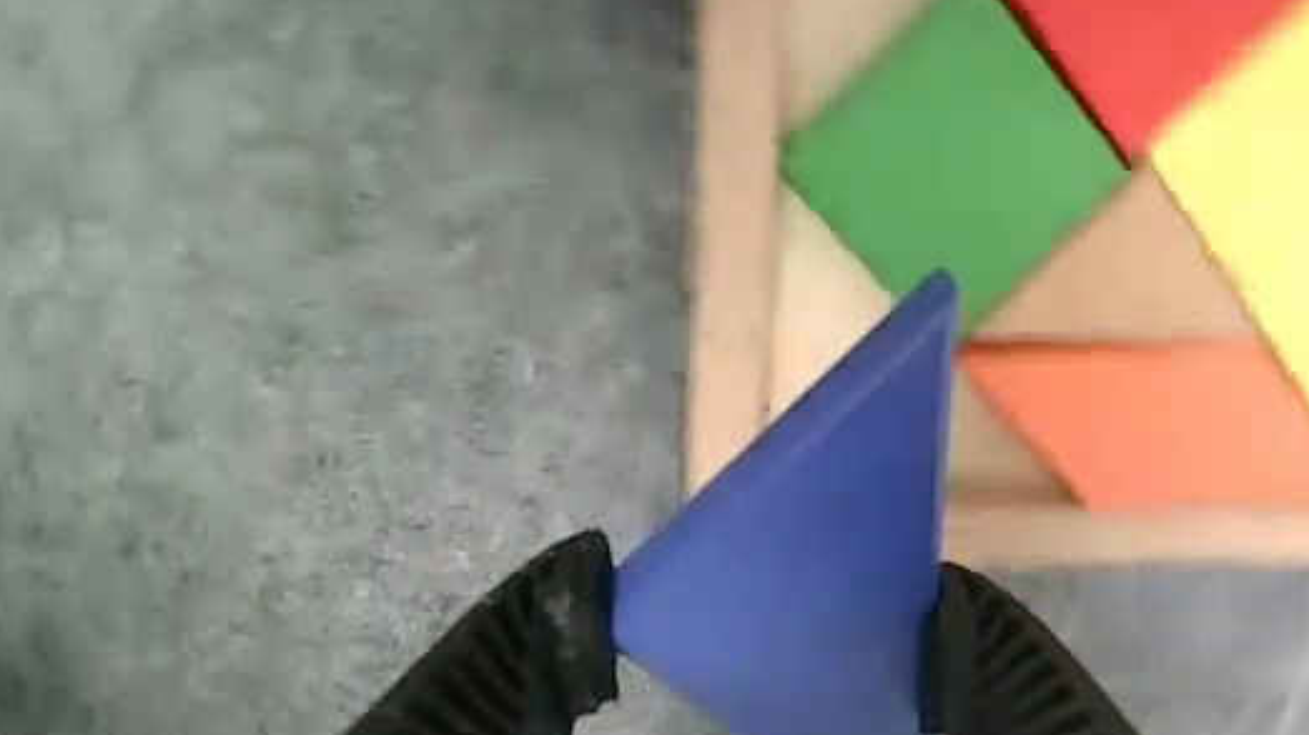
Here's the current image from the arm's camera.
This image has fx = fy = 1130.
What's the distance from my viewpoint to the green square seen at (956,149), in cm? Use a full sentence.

Looking through the camera, the green square seen at (956,149) is about 15.6cm away.

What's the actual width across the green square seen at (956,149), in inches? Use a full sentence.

The estimated width of the green square seen at (956,149) is 1.4in.

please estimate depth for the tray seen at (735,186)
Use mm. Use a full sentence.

The range from the camera to the tray seen at (735,186) is 152mm.

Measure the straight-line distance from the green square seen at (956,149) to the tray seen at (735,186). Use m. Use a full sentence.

In the real scene, the green square seen at (956,149) and the tray seen at (735,186) are separated by 0.031m, point to point.

